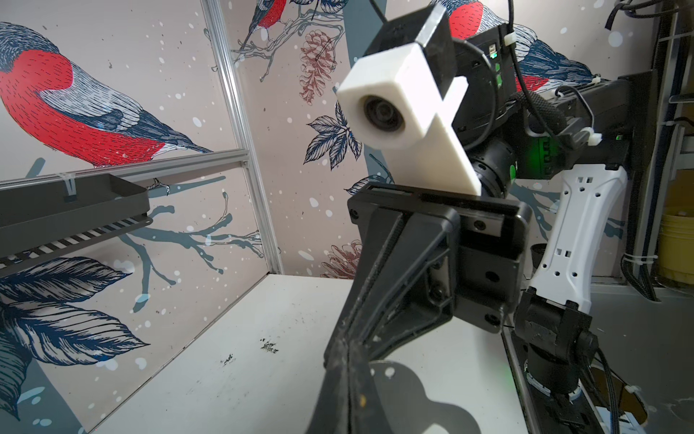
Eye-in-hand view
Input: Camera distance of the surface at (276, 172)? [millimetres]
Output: Roughly 833 mm.
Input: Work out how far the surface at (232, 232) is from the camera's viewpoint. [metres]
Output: About 0.805 m from the camera.
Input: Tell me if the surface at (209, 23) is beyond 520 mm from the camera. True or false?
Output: True
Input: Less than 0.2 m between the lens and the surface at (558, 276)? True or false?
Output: False
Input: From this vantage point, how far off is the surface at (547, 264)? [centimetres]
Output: 36.0 cm.
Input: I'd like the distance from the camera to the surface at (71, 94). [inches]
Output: Roughly 18.6 in from the viewpoint.
